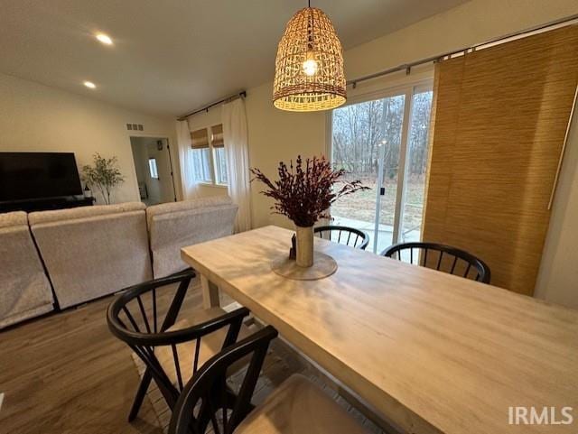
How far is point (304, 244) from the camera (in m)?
1.191
